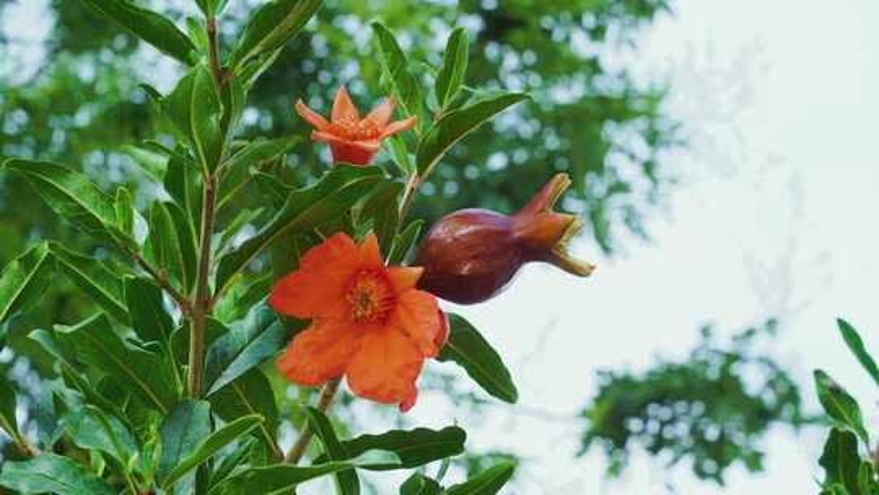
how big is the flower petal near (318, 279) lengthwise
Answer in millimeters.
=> 29
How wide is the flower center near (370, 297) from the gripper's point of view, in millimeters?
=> 15
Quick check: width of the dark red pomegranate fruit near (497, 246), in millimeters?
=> 22
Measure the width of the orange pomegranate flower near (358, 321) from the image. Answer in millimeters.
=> 46
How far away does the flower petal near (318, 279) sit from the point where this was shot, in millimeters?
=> 559
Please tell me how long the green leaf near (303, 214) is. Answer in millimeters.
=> 54
